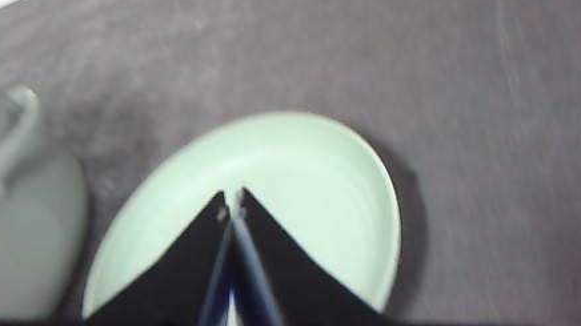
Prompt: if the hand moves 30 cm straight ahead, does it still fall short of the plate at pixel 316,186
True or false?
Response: False

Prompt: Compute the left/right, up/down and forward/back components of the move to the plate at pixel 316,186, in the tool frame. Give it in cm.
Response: Right 5.3 cm, down 12.1 cm and forward 21.4 cm

